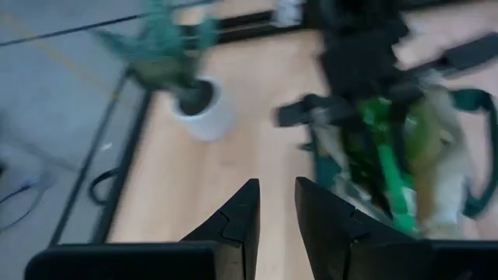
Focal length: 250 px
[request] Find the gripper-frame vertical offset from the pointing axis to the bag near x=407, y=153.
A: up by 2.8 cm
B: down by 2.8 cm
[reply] B
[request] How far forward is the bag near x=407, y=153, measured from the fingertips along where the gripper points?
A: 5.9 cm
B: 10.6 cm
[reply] B
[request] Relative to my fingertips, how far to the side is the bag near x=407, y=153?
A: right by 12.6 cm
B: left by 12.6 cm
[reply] A
